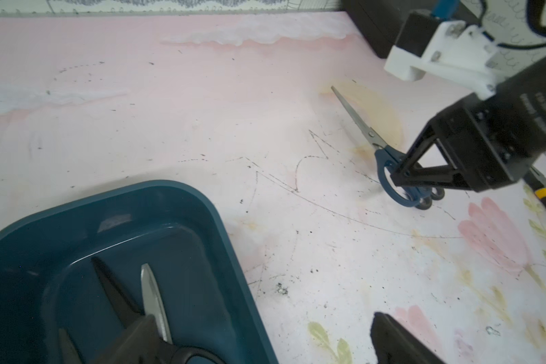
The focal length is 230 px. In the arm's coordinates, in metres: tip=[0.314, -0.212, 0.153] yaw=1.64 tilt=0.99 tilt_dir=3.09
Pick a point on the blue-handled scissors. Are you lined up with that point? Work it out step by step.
Blue-handled scissors: pixel (388, 172)
Spot straight below the gripper: (242, 332)
Error right in the picture ≈ 0.172 m
Error up in the picture ≈ 0.161 m
Picture right, in the arm's axes = (cos(yaw), sin(yaw)) = (cos(1.64), sin(1.64)) = (-0.069, 0.998)
Picture up, in the arm's axes = (-sin(yaw), cos(yaw)) = (-0.998, -0.069)
Move = error right × picture right + error up × picture up = 0.172 × (-0.069, 0.998) + 0.161 × (-0.998, -0.069) = (-0.173, 0.161) m
Target = tip + move = (0.314, -0.212) + (-0.173, 0.161) = (0.141, -0.051) m
Distance to move = √((-0.173)² + 0.161²) = 0.236 m
Lined up (within 0.02 m)? 0.236 ≥ 0.02, so no
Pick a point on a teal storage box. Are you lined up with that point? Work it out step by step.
Teal storage box: pixel (167, 186)
Spot straight below the gripper: (242, 332)
Error right in the picture ≈ -0.069 m
Error up in the picture ≈ 0.099 m
Picture right, in the arm's axes = (cos(yaw), sin(yaw)) = (cos(1.64), sin(1.64)) = (-0.069, 0.998)
Picture up, in the arm's axes = (-sin(yaw), cos(yaw)) = (-0.998, -0.069)
Move = error right × picture right + error up × picture up = -0.069 × (-0.069, 0.998) + 0.099 × (-0.998, -0.069) = (-0.094, -0.076) m
Target = tip + move = (0.314, -0.212) + (-0.094, -0.076) = (0.220, -0.288) m
Distance to move = √((-0.094)² + (-0.076)²) = 0.121 m
Lined up (within 0.02 m)? 0.121 ≥ 0.02, so no
